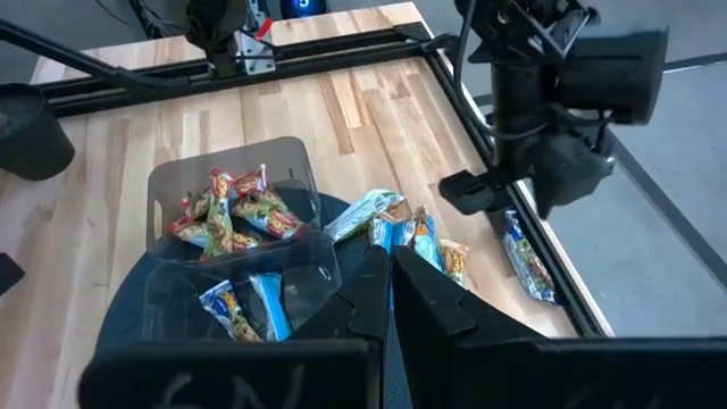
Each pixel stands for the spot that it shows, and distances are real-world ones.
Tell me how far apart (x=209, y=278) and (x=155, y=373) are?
438mm

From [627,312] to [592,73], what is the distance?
132.9 centimetres

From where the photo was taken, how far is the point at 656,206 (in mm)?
1515

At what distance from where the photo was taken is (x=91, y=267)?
1.554 ft

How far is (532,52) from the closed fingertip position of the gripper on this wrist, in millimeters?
259

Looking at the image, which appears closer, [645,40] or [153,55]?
[645,40]

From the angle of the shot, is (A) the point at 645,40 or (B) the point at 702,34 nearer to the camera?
(A) the point at 645,40

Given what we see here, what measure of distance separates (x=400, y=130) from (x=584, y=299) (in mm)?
349

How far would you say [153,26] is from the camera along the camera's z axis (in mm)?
1560

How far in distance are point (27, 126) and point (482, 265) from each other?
0.623 meters

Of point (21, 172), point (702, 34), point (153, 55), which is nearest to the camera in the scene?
point (21, 172)

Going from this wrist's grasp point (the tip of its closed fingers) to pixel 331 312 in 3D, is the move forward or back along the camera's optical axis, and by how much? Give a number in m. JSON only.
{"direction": "back", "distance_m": 0.042}

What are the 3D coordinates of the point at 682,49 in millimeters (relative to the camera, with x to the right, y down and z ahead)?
(1827, -869, 2090)

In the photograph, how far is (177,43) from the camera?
72.7 cm

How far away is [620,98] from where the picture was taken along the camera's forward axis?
28.4 cm

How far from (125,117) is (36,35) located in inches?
5.90

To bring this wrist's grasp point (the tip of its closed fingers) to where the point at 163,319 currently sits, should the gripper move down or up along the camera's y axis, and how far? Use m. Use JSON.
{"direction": "down", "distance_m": 0.105}

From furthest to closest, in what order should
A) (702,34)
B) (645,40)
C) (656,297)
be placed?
1. (702,34)
2. (656,297)
3. (645,40)

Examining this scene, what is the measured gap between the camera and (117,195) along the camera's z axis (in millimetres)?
534

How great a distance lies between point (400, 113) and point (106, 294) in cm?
49.4

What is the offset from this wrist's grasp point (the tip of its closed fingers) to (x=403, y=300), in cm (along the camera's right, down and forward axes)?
(-0.1, 0.5, -2.1)

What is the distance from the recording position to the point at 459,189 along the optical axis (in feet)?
1.234

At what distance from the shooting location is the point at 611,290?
4.329ft

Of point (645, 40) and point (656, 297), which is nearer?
point (645, 40)

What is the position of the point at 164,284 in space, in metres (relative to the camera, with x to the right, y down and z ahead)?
(-0.211, 0.088, 0.394)

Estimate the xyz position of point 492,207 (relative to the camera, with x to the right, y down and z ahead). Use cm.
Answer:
(13.4, 0.5, 38.0)

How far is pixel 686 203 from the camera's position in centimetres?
152.3
